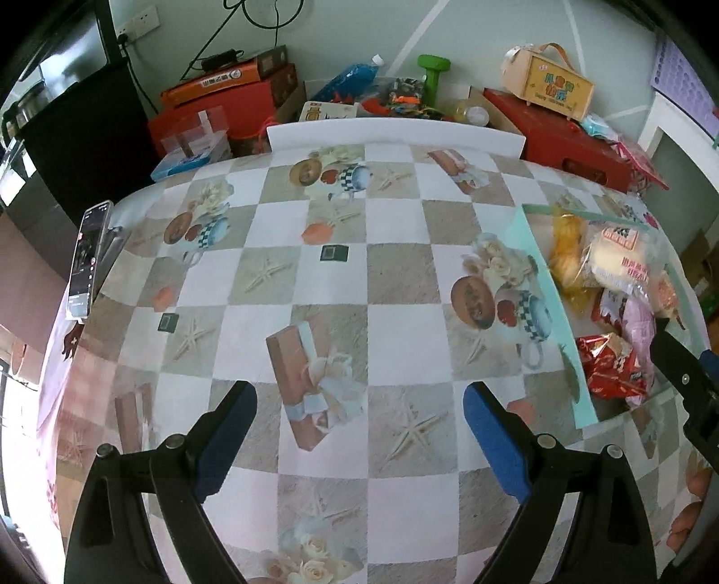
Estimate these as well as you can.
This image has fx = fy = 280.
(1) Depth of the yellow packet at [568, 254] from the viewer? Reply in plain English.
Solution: Looks like 0.195 meters.
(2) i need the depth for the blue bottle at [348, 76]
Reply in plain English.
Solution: About 0.424 meters from the camera.
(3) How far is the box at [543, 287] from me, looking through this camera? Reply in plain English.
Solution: 0.216 meters or so.
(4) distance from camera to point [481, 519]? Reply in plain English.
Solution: Around 0.136 meters.
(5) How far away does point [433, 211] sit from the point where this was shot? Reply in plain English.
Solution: Maybe 0.274 meters.
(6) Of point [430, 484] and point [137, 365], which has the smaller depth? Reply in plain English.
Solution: Point [430, 484] is nearer the lens.
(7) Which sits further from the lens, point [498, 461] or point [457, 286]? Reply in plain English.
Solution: I'd go with point [457, 286].
